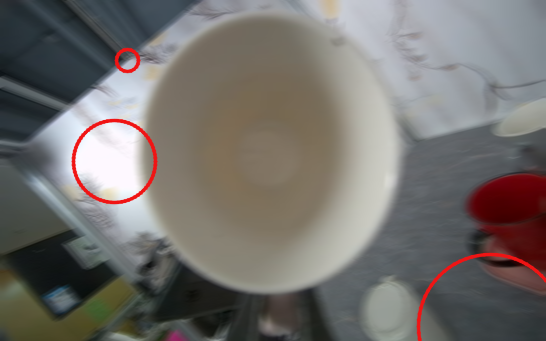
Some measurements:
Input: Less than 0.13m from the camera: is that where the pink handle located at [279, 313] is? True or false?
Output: True
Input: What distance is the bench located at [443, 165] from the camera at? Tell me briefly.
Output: Somewhere near 0.535m.
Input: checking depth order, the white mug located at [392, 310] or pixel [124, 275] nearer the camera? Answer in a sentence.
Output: That's the white mug located at [392, 310].
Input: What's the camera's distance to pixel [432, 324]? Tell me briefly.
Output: About 0.257m.
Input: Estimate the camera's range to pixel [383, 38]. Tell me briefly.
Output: Close to 0.619m.
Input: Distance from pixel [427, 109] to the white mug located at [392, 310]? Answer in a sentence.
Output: They're about 0.649m apart.
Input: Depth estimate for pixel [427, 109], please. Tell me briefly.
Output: 0.671m, roughly.
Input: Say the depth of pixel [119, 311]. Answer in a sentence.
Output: I'd estimate 0.659m.
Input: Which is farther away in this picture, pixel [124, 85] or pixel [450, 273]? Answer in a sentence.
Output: Pixel [124, 85] is further away.
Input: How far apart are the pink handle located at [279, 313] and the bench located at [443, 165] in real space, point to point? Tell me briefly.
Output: Somewhere around 0.652m.
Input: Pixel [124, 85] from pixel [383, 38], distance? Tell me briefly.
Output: Straight line: 0.880m.
